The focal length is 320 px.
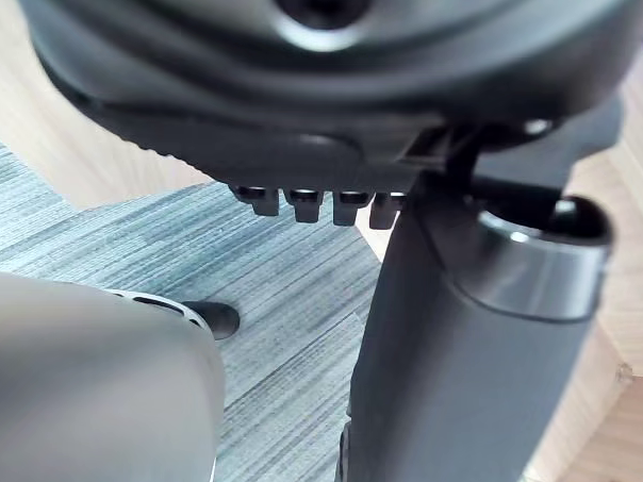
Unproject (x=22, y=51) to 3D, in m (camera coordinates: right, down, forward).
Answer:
(-0.228, -0.145, 0.252)

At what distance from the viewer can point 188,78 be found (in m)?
0.045

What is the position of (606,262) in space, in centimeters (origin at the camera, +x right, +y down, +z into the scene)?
(3.8, 0.3, 4.1)

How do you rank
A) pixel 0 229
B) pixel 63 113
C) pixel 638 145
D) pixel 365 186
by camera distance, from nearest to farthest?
pixel 365 186, pixel 638 145, pixel 63 113, pixel 0 229

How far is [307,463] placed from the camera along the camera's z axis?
551 millimetres

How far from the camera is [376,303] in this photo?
0.212 ft

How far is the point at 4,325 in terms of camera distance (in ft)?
0.482

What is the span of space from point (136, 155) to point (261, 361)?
1.268 feet

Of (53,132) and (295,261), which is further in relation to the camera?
(295,261)

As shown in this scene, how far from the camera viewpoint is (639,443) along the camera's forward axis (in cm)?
55.0

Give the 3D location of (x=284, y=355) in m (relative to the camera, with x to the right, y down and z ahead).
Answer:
(-0.070, 0.218, 0.590)

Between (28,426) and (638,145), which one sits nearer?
(28,426)

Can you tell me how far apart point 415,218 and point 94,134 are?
16.94 inches

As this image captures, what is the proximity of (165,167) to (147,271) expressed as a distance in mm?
198

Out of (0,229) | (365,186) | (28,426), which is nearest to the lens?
(365,186)

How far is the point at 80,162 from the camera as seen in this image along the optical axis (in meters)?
0.400

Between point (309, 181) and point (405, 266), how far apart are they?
3.1 cm

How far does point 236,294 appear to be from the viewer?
0.597 meters

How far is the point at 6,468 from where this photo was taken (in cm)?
11.5

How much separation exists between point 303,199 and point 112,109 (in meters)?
0.069

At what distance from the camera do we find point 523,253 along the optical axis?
0.129ft

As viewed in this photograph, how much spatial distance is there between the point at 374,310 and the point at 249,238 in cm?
58.5

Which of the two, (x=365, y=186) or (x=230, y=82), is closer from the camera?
(x=230, y=82)
